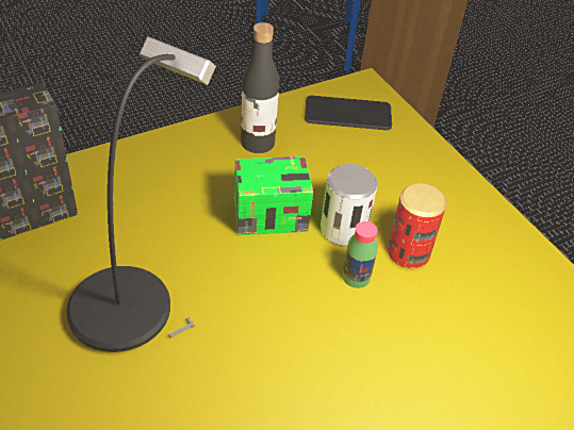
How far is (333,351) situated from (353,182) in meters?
0.24

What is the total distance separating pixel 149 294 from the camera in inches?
39.98

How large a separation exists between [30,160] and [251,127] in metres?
0.37

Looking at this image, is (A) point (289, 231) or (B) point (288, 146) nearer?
(A) point (289, 231)

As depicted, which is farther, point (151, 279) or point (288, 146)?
point (288, 146)

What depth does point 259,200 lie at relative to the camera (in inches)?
42.27

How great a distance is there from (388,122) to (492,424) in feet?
1.93

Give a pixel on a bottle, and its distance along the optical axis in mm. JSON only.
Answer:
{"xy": [360, 255], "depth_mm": 1018}

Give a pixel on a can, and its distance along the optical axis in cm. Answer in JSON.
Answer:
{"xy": [347, 201], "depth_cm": 105.1}

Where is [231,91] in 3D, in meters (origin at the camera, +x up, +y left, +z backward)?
(0.497, 0.222, -2.911)

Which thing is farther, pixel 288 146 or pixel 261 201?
pixel 288 146

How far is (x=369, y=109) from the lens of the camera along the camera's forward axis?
135.0 cm

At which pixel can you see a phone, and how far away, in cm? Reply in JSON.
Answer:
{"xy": [348, 113], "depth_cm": 133.7}

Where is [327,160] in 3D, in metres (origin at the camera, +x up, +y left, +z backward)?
(0.095, -0.070, -1.257)

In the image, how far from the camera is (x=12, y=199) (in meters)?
1.04

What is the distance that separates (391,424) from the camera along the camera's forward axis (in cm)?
92.5

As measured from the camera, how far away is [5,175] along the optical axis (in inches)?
39.79

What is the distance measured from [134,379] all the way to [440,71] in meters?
1.99

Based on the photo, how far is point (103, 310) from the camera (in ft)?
3.26

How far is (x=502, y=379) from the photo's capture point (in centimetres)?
98.0
